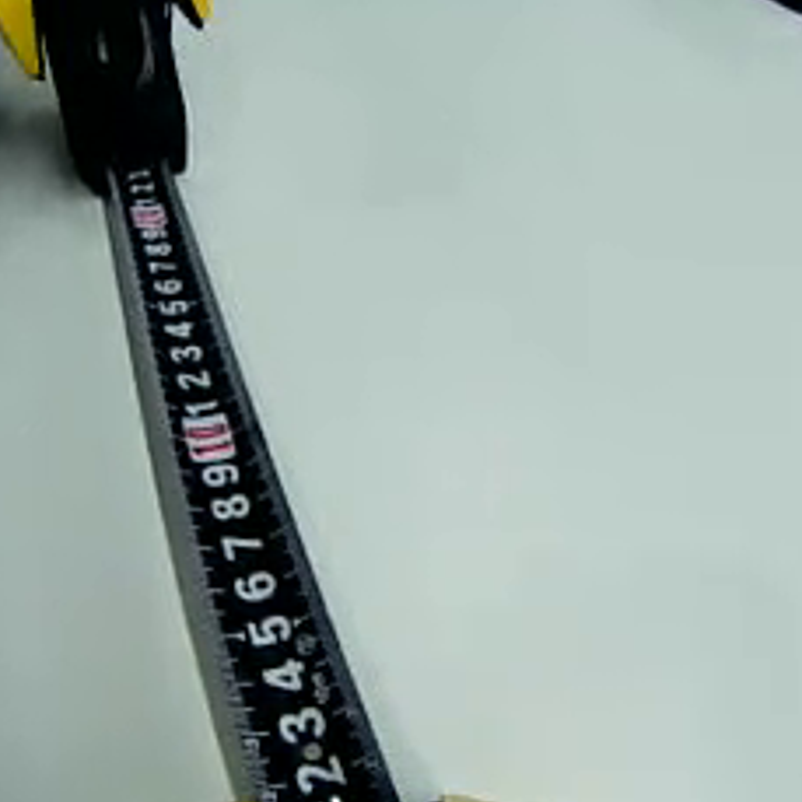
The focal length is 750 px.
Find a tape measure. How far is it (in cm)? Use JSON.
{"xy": [278, 674], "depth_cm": 13.7}
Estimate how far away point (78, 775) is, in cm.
13.4
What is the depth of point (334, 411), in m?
0.185
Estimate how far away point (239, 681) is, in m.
0.136
